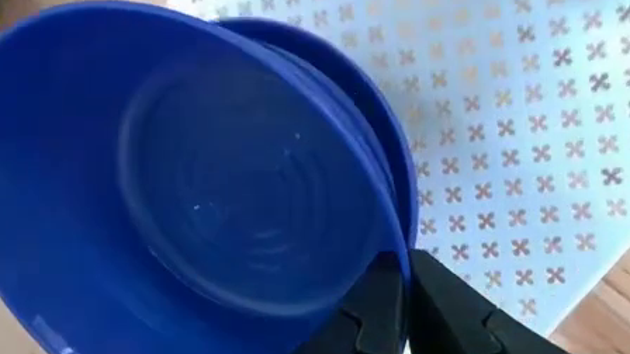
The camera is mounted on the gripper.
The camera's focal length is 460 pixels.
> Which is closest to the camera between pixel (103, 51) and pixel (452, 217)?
pixel (103, 51)
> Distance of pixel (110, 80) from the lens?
5.4 inches
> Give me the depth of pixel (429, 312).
3.0 inches
